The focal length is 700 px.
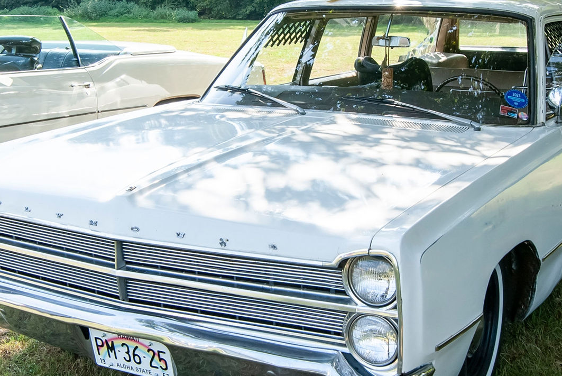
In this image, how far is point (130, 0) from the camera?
47.4 metres

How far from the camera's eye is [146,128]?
353 cm

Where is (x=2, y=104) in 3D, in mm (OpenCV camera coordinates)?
(-2084, -625, 5278)

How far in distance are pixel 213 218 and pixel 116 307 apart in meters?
0.53

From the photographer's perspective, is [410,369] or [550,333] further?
[550,333]

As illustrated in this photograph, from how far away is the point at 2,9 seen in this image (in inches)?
1832

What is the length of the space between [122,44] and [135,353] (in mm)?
4875

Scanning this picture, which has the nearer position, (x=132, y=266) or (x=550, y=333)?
(x=132, y=266)

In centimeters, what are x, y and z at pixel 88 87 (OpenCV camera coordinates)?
(-161, -84, 588)

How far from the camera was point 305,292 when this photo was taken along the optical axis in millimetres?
2185

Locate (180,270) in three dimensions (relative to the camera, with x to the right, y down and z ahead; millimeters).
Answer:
(-339, 278, 2364)

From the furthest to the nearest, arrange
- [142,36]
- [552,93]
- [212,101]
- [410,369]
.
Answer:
[142,36]
[212,101]
[552,93]
[410,369]

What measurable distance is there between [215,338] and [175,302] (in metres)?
0.20

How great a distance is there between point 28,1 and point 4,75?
47.1 meters

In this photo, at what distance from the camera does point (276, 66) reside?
4.10 meters

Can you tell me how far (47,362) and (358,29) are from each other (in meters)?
2.45

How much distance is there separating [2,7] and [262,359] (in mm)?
50524

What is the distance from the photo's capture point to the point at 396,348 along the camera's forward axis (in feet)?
6.95

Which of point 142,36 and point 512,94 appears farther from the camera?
point 142,36

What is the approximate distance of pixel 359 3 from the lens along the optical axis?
387 cm

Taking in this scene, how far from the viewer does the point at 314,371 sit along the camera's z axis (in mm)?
2144

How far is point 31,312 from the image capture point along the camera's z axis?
2.60 metres

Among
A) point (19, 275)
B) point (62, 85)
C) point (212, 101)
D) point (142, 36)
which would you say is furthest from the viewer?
point (142, 36)
